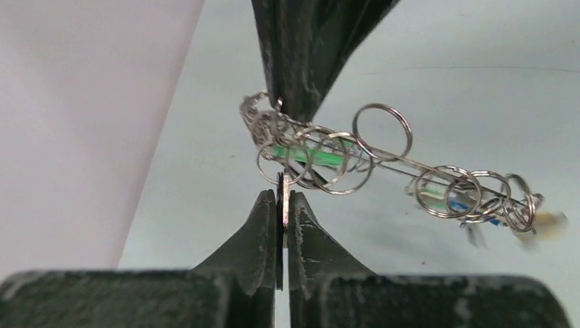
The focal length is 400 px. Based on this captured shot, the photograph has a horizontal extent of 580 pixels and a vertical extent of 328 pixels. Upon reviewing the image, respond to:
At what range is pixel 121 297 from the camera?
33 millimetres

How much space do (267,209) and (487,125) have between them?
1.039ft

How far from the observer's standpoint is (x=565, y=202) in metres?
0.323

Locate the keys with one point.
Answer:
[302, 155]

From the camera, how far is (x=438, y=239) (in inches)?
14.90

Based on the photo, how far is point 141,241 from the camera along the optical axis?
667mm

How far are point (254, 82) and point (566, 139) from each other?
389 millimetres

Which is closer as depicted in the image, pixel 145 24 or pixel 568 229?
pixel 568 229

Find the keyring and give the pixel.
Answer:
(399,170)

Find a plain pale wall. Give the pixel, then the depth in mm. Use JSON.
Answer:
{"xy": [32, 66], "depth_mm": 544}

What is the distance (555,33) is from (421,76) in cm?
12.3

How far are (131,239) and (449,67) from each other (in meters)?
0.565

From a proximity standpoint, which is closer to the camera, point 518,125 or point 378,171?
point 518,125

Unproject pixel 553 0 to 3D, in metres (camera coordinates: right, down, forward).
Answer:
(0.242, -0.150, 0.358)

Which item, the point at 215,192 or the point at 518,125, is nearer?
the point at 518,125

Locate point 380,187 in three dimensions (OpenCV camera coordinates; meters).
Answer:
(0.096, 0.025, 0.426)

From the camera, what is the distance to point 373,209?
425 millimetres

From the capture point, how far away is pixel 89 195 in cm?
64.1

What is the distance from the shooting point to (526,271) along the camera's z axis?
0.330 metres

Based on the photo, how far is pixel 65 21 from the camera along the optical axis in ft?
1.840
